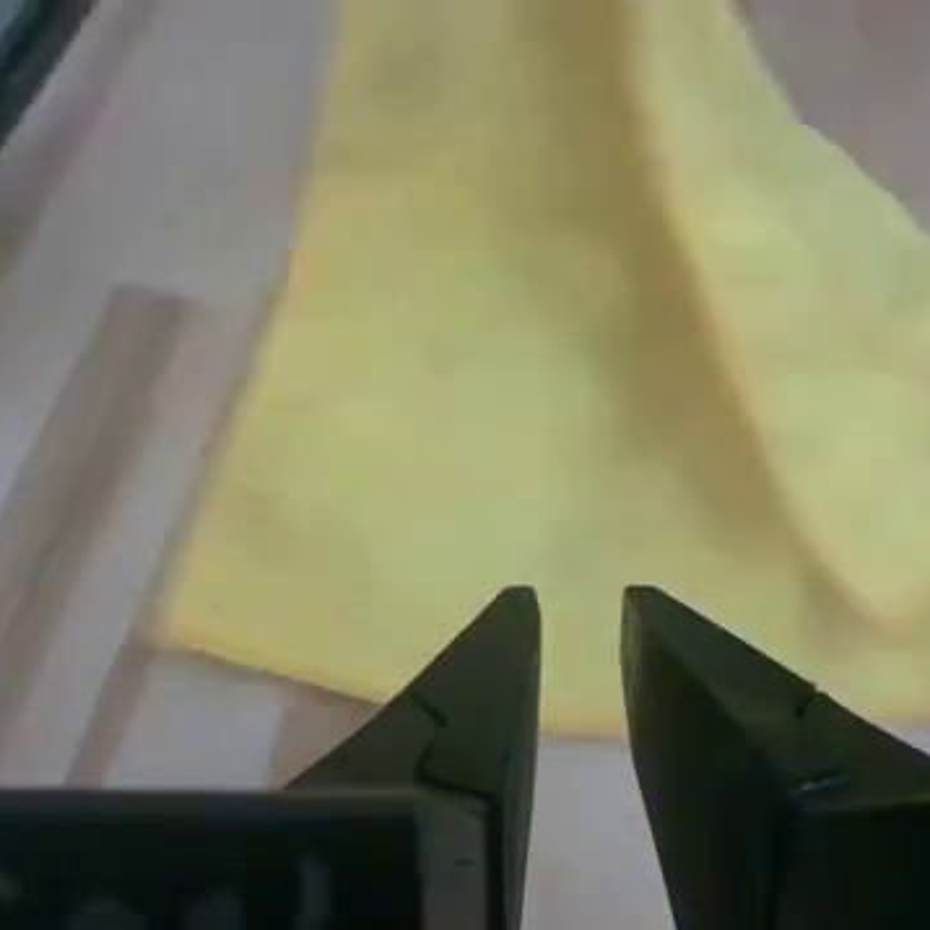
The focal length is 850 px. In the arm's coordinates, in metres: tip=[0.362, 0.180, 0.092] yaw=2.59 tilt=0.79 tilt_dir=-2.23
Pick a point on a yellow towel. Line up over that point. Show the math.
Yellow towel: pixel (642, 367)
Spot straight below the gripper: (495, 726)
Error right in the image ≈ 0.041 m
Error up in the image ≈ 0.099 m
Image right, in the arm's axes = (cos(yaw), sin(yaw)) = (cos(2.59), sin(2.59)) = (-0.852, 0.524)
Image up, in the arm's axes = (-sin(yaw), cos(yaw)) = (-0.524, -0.852)
Move = error right * image right + error up * image up = 0.041 * (-0.852, 0.524) + 0.099 * (-0.524, -0.852) = (-0.087, -0.063) m
Goal = tip + move = (0.362, 0.180) + (-0.087, -0.063) = (0.275, 0.117) m
Length of the move = sqrt((-0.087)^2 + (-0.063)^2) = 0.107 m
Lined up already (within 0.02 m)? 0.107 >= 0.02, so no
